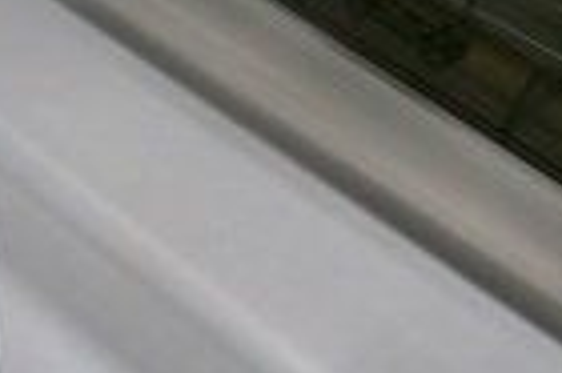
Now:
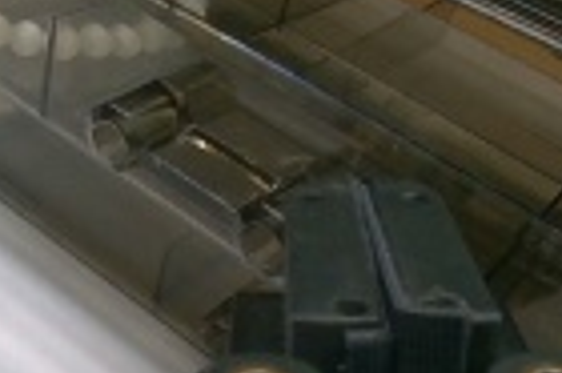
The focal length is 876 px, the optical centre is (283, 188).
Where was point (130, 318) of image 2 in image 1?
[275, 15]
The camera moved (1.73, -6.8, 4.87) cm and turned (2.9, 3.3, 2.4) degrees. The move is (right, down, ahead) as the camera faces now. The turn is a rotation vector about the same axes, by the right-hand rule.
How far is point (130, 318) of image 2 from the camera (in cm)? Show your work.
In image 1: (275, 15)
Lens distortion: small
Without the rotation = (275, 15) rotated by (-2.9, -3.3, -2.4) degrees = (218, 62)
Disparity in y = 62 − 318 = -256 px
Pixels from centre = 62 − 188 = -126 px
Depth = (focal length × move down − pixels from centre × move ahead) / disparity = (876 × (-6.8) − (-126) × 4.87) / (-256) = (-5956.8 − (-613.62)) / (-256) = -5343.18 / (-256) = 20.9 cm
